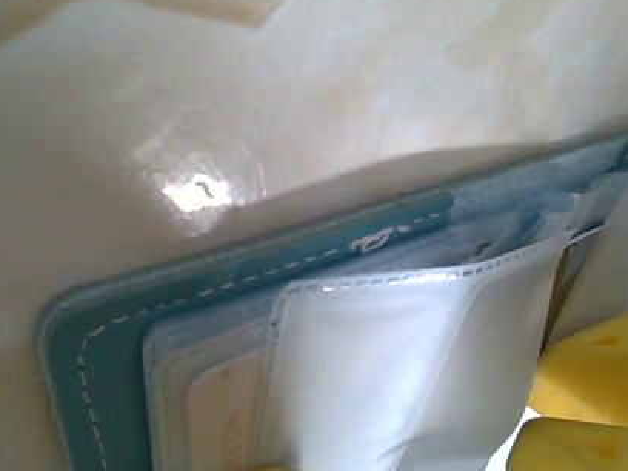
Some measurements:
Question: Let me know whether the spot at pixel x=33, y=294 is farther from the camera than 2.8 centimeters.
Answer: Yes.

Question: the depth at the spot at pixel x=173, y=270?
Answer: Roughly 6.7 centimeters.

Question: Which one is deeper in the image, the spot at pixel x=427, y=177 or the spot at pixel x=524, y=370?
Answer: The spot at pixel x=524, y=370.

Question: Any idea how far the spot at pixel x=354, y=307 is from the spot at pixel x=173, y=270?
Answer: Roughly 2.5 centimeters.

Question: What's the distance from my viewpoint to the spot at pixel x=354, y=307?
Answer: Roughly 7.9 centimeters.

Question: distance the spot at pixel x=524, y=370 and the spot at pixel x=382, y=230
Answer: Roughly 5.5 centimeters.

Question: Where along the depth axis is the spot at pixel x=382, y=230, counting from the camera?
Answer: Roughly 8.2 centimeters.

